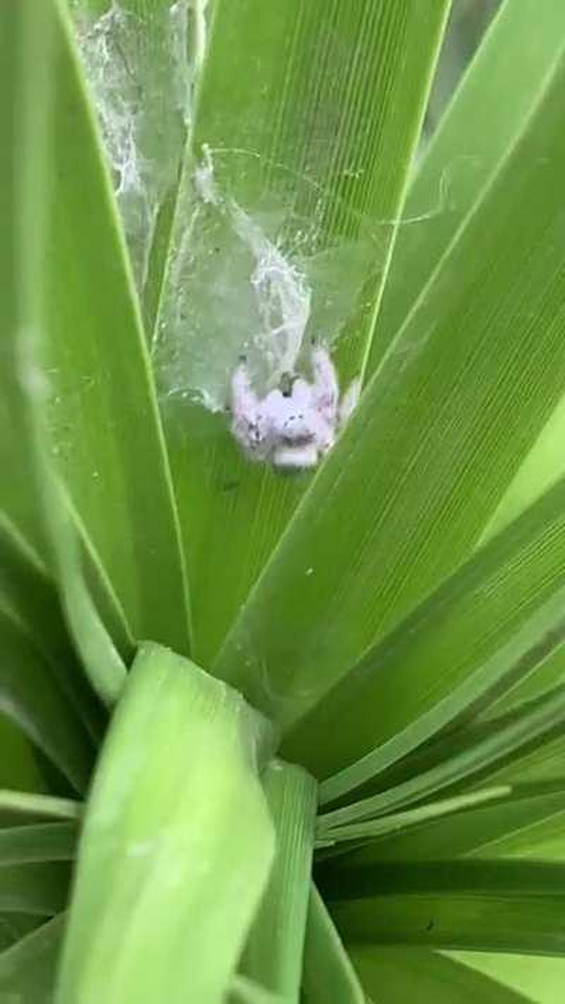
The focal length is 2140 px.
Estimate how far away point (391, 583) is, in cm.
26.7
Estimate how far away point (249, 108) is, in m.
0.283
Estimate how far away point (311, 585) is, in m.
0.256
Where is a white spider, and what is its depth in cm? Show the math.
Location: (291, 415)
Endpoints: (235, 435), (358, 393)
Size in the image = √((358 − 235)² + (435 − 393)²) = 130 px
Real size ≈ 1.8 cm
Distance from the camera = focal length × real size / size in the image = 2140 × 1.8 / 130 = 29.6 cm
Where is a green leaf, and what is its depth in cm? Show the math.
Location: (407, 818)
Endpoints: (319, 840), (510, 792)
Size in the image = √((510 − 319)² + (840 − 792)²) = 197 px
Real size ≈ 2.2 cm
Distance from the camera = focal length × real size / size in the image = 2140 × 2.2 / 197 = 23.9 cm
